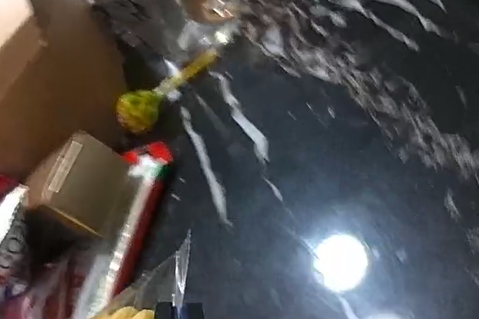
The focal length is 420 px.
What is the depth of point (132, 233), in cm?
21.1
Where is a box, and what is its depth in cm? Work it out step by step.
Pixel: (77, 190)
Edge pixels: (60, 225), (100, 142)
Apparent size = sqrt((100 - 60)**2 + (225 - 142)**2) = 92 px
Real size ~ 4.8 cm
Distance from the camera = focal length * real size / apparent size = 420 * 4.8 / 92 = 21.9 cm
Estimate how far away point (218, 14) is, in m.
0.256
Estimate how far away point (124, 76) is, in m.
0.355
